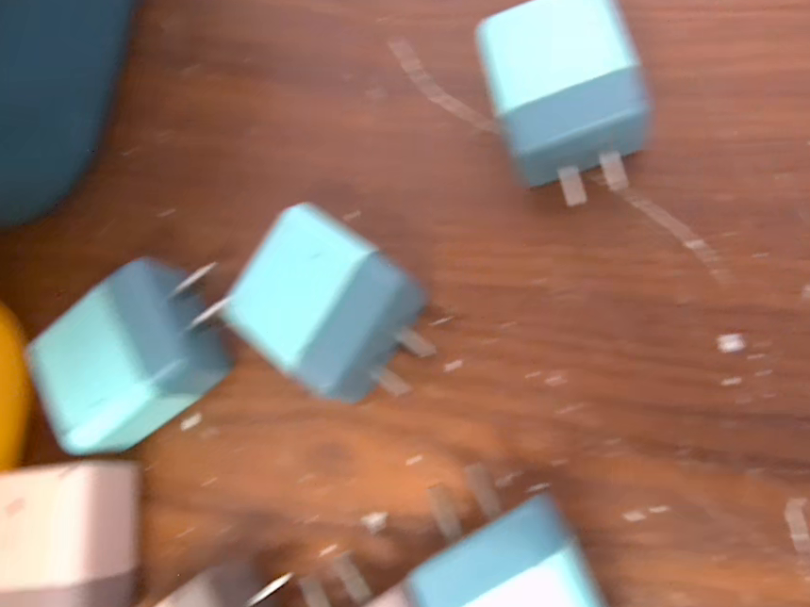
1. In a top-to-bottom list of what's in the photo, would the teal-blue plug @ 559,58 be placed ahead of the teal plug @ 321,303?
yes
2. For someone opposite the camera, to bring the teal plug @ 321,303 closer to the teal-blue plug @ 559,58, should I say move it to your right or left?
left
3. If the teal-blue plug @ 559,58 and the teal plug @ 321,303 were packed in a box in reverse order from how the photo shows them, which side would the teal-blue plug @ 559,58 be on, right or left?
left
